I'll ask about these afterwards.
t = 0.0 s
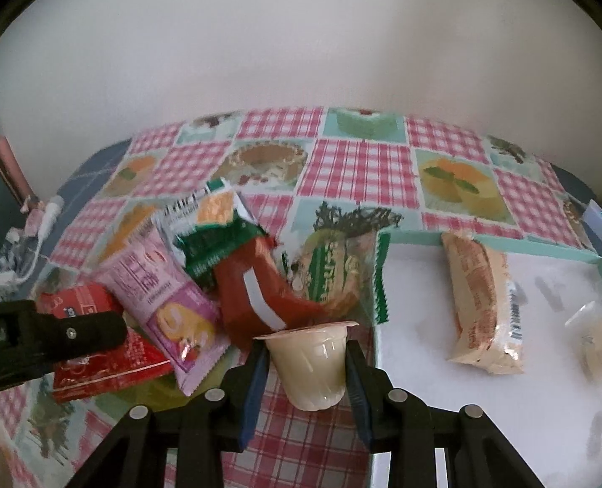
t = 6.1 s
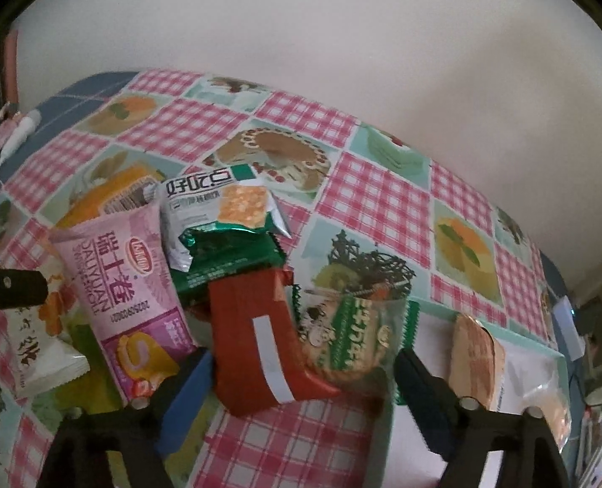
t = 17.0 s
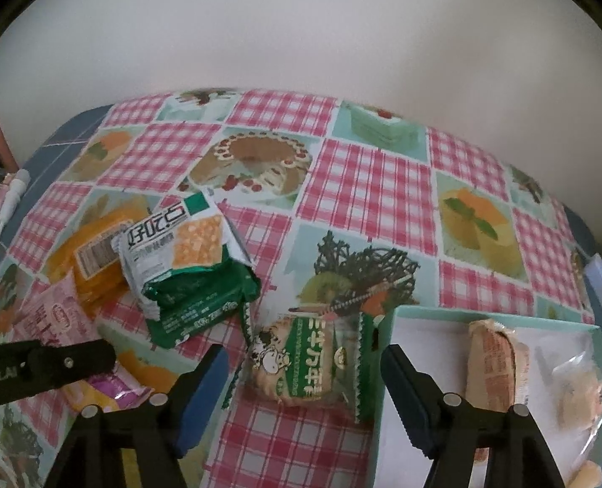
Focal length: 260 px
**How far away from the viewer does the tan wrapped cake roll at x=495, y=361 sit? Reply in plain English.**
Somewhere near 108 mm.

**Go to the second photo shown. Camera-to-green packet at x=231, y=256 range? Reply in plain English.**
The green packet at x=231, y=256 sits about 144 mm away.

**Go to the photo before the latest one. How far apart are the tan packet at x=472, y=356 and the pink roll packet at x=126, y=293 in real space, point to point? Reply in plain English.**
approx 207 mm

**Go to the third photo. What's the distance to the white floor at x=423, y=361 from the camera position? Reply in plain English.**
I'd estimate 139 mm.

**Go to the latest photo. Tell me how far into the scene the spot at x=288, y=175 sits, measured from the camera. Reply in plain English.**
The depth is 238 mm.

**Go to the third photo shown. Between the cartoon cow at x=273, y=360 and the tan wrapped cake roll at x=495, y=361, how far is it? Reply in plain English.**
Approximately 129 mm.

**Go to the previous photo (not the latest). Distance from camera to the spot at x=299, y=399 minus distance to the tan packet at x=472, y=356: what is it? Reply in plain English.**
Roughly -35 mm.

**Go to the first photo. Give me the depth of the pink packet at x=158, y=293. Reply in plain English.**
Its depth is about 139 mm.

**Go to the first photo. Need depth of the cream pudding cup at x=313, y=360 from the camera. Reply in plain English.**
About 96 mm from the camera.

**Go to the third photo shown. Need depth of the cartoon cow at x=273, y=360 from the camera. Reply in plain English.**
About 114 mm.

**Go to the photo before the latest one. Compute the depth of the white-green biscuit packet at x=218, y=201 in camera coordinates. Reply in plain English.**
I'd say 135 mm.

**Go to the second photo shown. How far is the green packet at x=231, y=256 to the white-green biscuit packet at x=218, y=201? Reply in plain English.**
About 32 mm.

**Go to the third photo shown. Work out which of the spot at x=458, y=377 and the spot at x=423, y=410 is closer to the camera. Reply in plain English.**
Going with the spot at x=423, y=410.

